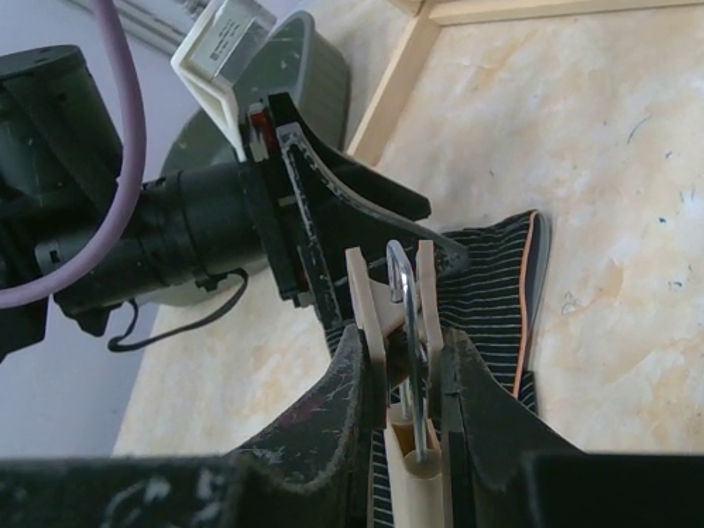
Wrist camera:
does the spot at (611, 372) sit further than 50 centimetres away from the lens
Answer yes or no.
no
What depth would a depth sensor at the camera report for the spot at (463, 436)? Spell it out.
eight centimetres
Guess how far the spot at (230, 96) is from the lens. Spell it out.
twenty-nine centimetres
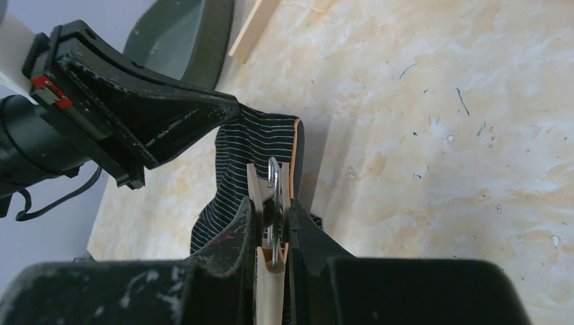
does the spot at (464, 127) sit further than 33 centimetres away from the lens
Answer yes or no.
no
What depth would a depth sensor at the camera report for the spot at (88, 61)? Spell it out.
sixteen centimetres
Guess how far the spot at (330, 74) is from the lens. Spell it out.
thirty centimetres
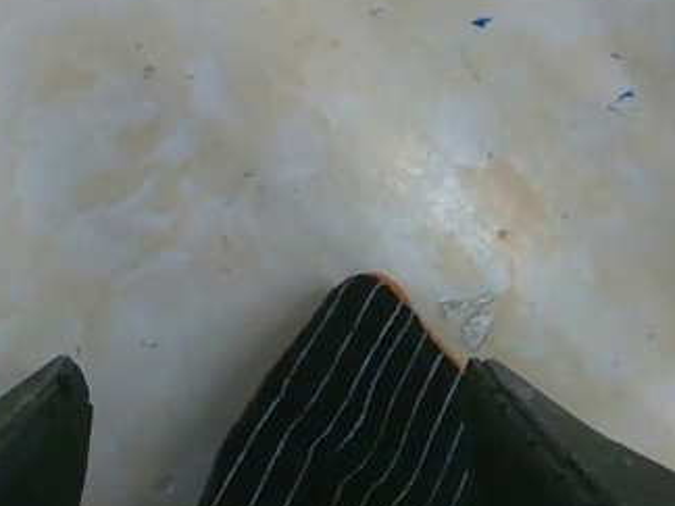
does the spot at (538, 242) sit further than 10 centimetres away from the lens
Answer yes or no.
yes
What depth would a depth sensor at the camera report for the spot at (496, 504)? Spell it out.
thirteen centimetres
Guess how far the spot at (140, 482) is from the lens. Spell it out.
seventeen centimetres
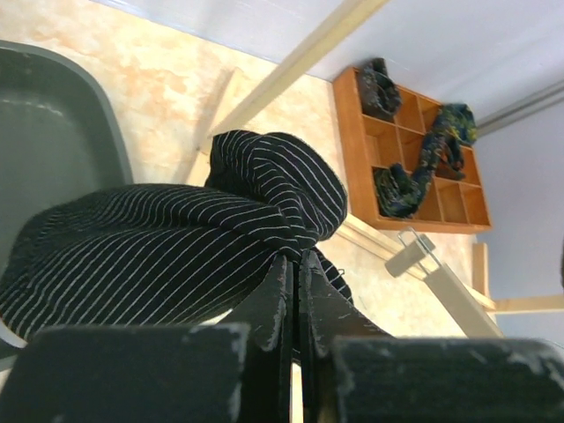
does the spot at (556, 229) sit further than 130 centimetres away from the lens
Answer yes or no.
no
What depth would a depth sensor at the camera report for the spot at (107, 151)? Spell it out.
thirty-six centimetres
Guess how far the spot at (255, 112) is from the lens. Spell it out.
thirty-six centimetres
